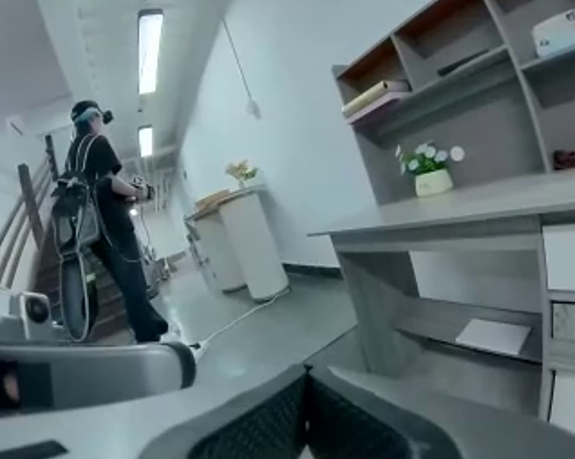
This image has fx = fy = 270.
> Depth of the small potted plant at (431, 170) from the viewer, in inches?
Estimated at 34.1 in.
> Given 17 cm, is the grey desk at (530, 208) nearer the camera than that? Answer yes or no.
no
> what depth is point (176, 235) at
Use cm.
The camera is 479.5 cm from point (176, 235).
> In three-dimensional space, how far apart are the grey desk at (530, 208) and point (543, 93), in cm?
About 51.3 cm, straight-line.
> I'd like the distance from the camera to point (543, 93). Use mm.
About 537 mm from the camera.
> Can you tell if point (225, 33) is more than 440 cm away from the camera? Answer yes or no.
no
